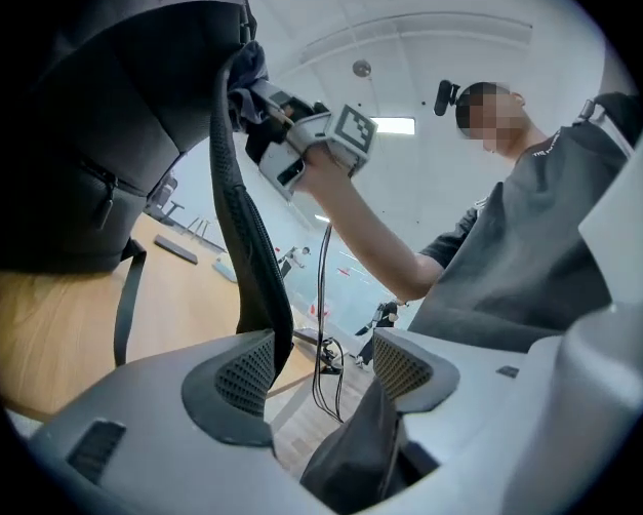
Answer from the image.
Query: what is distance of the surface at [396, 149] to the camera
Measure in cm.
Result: About 246.0 centimetres.
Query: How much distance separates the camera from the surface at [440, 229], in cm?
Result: About 365.5 centimetres.
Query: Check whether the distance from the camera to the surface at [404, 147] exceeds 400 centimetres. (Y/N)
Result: N.
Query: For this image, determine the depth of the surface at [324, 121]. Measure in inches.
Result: About 5.6 inches.
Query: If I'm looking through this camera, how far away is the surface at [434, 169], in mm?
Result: About 2353 millimetres.
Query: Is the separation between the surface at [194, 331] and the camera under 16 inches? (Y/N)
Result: Y.
